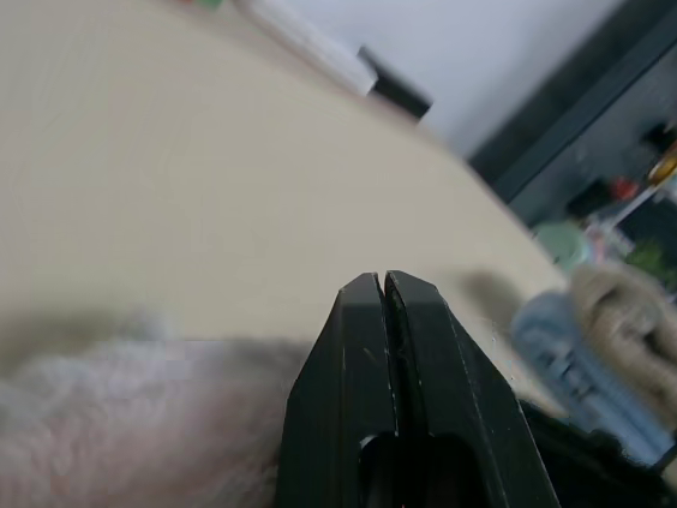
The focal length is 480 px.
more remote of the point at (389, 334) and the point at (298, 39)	point at (298, 39)
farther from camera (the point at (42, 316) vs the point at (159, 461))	point at (42, 316)
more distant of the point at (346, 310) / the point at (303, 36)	point at (303, 36)
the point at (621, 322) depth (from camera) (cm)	30.9
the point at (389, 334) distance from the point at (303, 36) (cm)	56.7
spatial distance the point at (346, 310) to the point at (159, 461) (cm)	3.5
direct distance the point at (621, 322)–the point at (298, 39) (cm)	46.4
